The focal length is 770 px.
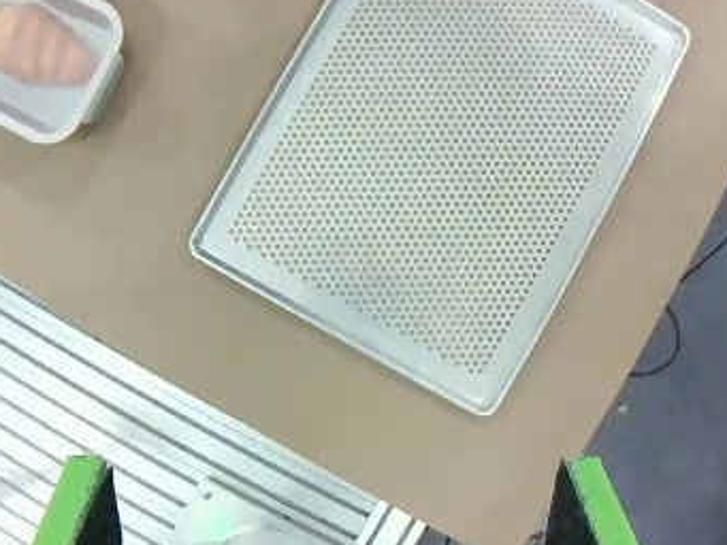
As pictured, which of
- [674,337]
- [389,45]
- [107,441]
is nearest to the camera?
[389,45]

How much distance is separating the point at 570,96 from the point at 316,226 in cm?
25.6

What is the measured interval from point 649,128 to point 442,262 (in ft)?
0.751

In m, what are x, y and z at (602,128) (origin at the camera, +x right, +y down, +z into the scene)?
(0.216, -0.129, 0.668)

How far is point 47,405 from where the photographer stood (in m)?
0.812

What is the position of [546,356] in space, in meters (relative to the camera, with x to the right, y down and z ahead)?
(0.164, 0.075, 0.677)

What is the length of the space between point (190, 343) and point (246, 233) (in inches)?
4.34

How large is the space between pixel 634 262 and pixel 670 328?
0.992 m

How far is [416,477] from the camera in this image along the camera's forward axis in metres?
0.678

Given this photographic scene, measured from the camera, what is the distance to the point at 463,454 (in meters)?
0.679

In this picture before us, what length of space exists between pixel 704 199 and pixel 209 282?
46.0 centimetres

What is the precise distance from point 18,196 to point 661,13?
622 millimetres

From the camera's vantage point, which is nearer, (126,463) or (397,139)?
(397,139)

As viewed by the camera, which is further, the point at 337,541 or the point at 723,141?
the point at 337,541

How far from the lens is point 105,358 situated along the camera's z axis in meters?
0.811

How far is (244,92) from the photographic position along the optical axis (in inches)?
26.23

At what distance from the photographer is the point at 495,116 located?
0.668m

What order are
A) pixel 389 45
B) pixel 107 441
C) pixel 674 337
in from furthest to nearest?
pixel 674 337 > pixel 107 441 > pixel 389 45

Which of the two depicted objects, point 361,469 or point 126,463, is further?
point 126,463

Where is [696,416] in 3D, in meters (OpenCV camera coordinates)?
(0.731, 0.316, 1.575)

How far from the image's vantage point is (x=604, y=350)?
678mm

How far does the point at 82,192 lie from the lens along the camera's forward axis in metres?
0.667

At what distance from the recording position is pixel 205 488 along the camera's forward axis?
812 millimetres
